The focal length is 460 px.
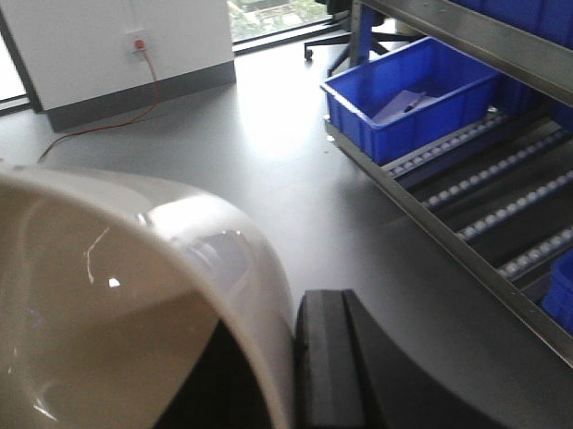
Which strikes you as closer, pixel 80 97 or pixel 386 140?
pixel 386 140

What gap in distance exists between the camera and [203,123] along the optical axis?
82.18 inches

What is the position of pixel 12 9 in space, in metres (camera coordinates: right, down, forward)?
(-1.058, -0.794, 1.755)

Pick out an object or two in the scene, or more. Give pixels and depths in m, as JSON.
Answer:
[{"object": "white bin", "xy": [115, 298], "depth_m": 0.165}]

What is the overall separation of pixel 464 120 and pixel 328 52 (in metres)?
1.243

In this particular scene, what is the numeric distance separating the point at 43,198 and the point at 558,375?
1300 mm

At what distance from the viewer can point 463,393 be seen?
44.49 inches

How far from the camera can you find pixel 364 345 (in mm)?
88

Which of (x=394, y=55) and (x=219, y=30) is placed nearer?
(x=394, y=55)

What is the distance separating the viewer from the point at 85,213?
151 millimetres

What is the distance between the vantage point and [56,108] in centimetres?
205.7

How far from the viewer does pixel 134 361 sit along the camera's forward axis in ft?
0.554

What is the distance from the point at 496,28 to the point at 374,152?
58.9cm

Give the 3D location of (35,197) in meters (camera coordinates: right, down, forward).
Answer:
(-0.078, -0.005, 0.144)

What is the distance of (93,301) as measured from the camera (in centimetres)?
16.5

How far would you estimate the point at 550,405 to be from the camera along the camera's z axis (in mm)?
1083

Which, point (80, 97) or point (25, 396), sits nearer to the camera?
point (25, 396)

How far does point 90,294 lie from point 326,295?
95 mm
